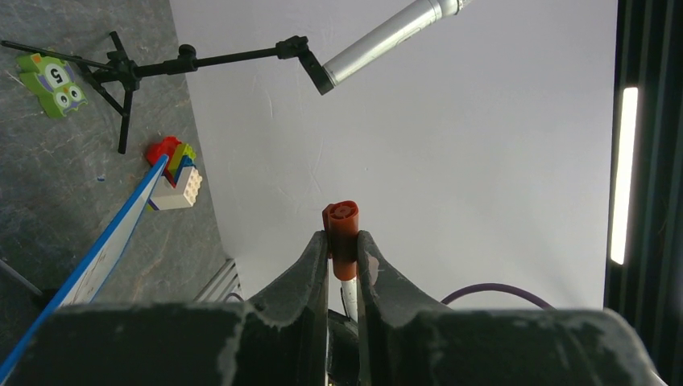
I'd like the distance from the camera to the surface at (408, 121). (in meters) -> 0.785 meters.
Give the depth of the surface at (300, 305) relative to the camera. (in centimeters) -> 7.6 centimeters.
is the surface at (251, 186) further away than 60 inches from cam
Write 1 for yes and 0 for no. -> 0
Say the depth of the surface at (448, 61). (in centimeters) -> 74.7 centimeters.
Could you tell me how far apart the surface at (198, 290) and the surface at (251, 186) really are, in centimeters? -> 26.2 centimeters.
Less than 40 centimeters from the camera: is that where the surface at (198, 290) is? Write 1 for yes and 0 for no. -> 0
